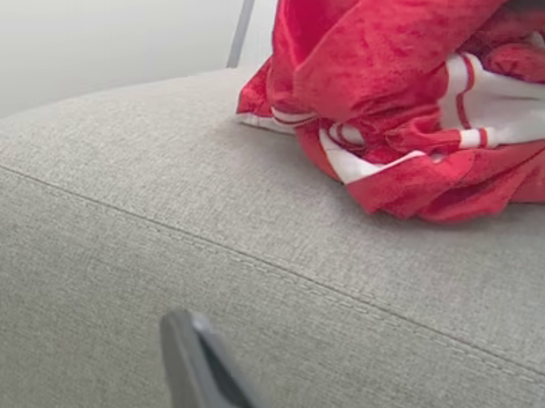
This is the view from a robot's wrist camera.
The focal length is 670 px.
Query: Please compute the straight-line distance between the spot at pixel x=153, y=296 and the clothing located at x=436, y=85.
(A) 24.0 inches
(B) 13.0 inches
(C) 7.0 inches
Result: C
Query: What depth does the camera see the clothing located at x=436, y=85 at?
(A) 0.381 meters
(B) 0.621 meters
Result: A
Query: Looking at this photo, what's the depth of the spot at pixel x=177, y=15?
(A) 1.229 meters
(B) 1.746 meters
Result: A
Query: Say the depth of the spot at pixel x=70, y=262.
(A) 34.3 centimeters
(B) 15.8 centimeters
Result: A
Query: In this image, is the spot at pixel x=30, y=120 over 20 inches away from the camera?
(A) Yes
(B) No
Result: B
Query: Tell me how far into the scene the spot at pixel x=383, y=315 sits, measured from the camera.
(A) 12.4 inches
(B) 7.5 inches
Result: A
